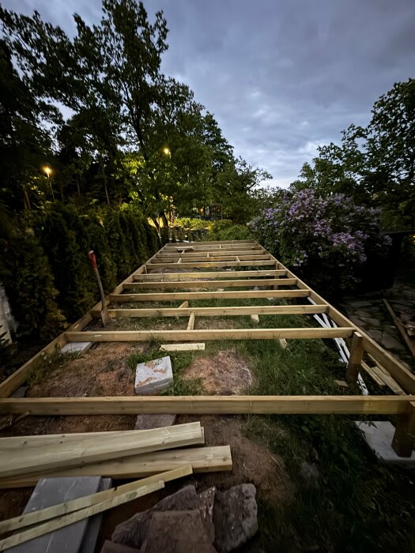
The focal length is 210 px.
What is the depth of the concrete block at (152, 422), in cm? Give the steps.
Edge pixels: (135, 422), (175, 421)
True size ≈ 30.2 cm
Size in the image = √((175 - 135)² + (422 - 421)²) = 40 px
Distance = focal length · true size / size in the image = 210 · 30.2 / 40 = 158.6 cm
